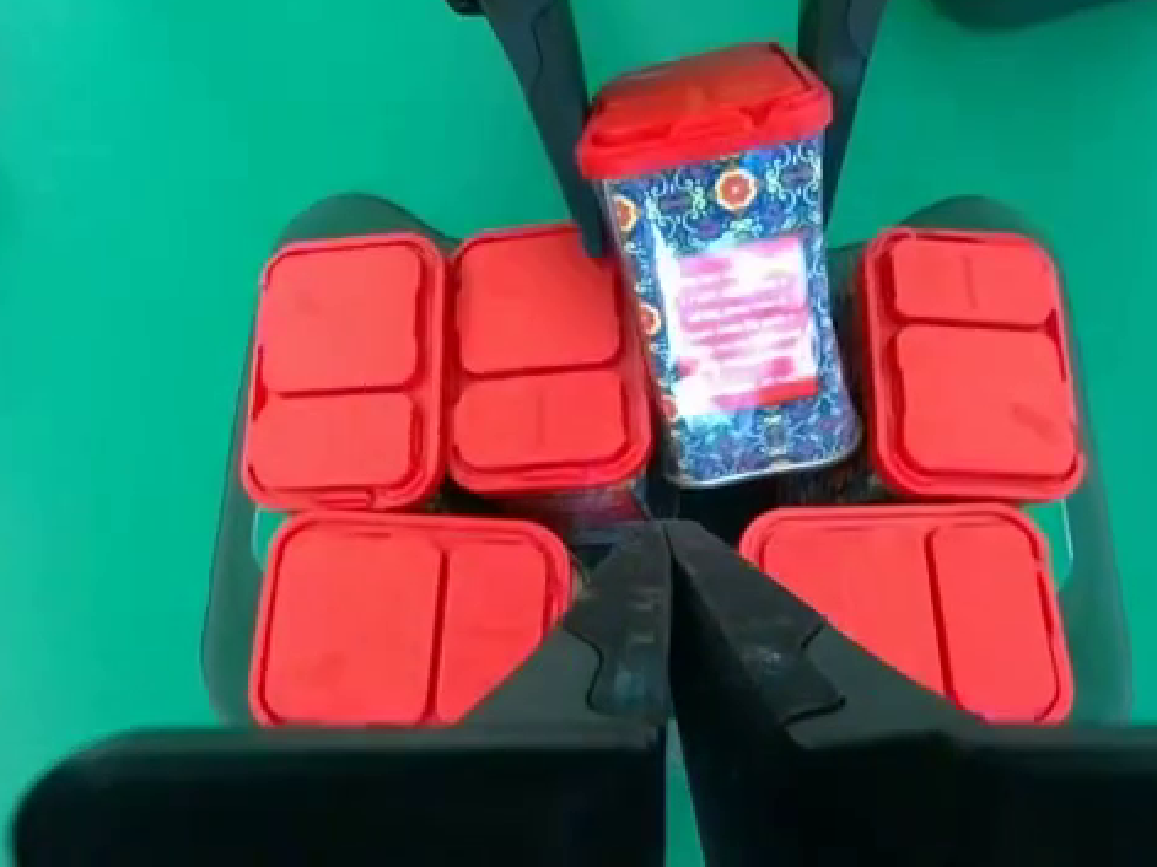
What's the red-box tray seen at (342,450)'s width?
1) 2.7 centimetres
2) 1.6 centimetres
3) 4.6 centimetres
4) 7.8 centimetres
3)

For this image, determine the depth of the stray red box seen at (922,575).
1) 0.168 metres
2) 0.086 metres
1)

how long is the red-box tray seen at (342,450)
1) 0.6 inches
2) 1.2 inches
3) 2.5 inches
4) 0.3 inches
3)

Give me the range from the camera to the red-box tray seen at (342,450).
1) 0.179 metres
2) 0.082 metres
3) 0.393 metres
1)

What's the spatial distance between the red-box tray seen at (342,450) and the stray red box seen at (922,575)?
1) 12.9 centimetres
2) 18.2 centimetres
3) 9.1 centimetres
1)

